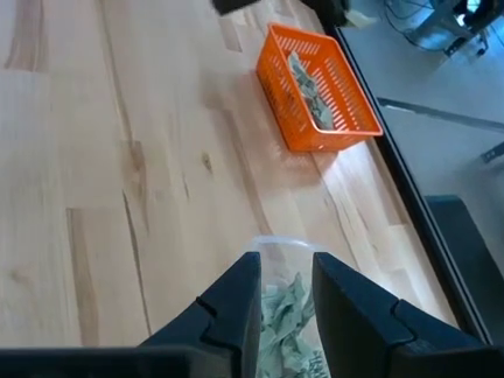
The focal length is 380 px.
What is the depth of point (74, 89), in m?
0.328
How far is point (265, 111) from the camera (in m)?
0.445
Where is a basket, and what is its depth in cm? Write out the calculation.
Pixel: (316, 48)
Edges: (287, 26), (339, 149)
Apparent size = sqrt((339 - 287)**2 + (149 - 26)**2) = 134 px
Actual size ~ 15.7 cm
Distance from the camera = focal length * actual size / apparent size = 380 * 15.7 / 134 = 44.5 cm
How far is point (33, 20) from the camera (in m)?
0.338
